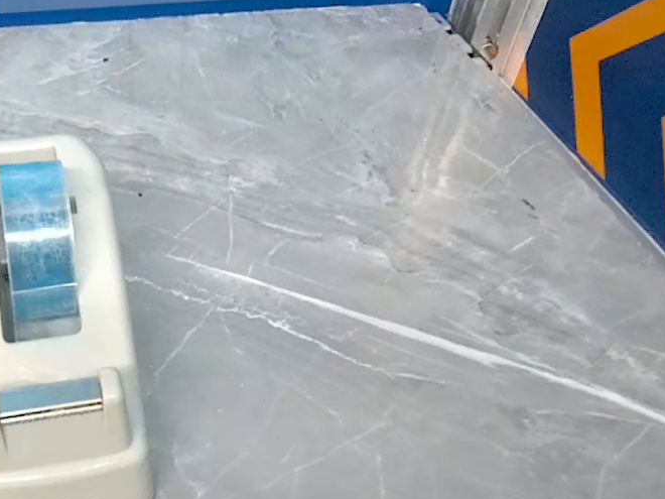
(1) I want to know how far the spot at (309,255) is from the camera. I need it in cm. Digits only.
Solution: 28
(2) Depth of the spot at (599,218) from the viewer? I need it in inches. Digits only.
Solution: 13
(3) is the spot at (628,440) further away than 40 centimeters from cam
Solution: No.
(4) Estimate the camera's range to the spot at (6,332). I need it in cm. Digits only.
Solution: 18
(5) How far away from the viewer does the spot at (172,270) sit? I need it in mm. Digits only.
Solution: 259
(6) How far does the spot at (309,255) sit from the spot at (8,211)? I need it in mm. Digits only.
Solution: 130
